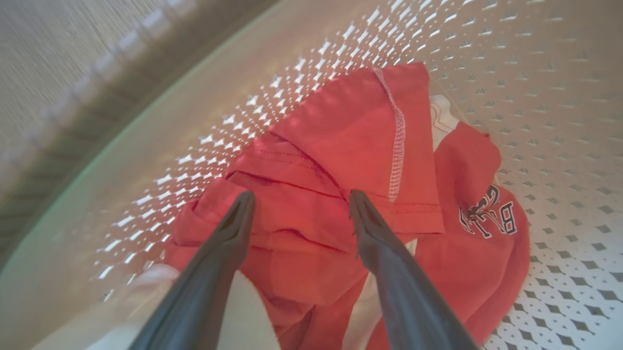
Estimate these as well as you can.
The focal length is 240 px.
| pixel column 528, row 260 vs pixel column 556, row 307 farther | pixel column 528, row 260 |
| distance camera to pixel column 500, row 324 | 6in |
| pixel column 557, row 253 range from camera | 6in |
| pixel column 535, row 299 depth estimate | 6in |
